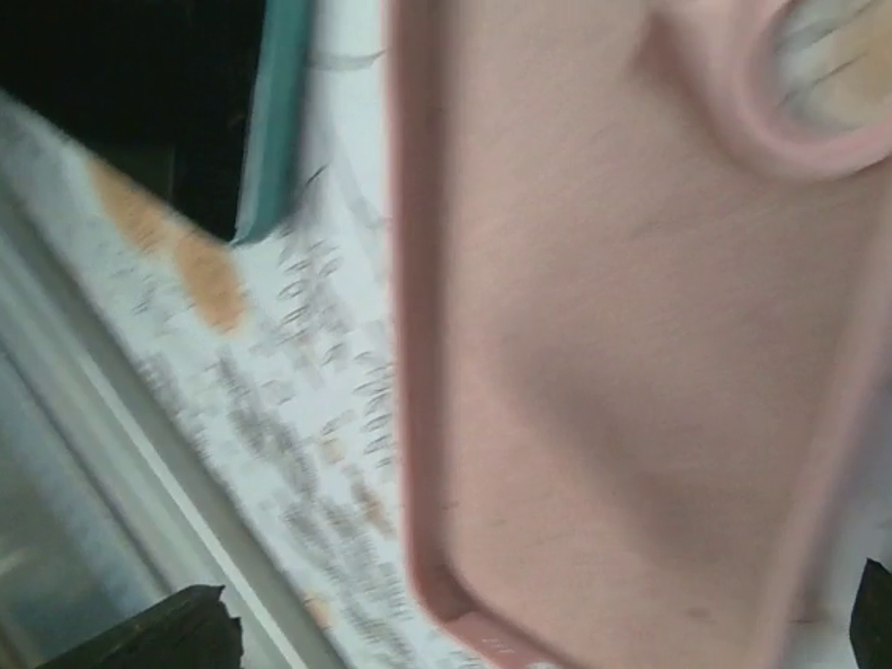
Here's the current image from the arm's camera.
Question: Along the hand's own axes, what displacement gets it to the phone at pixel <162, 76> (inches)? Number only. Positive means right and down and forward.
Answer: (-3.4, -2.7, 3.2)

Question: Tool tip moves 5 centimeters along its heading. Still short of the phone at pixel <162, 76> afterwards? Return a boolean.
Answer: True

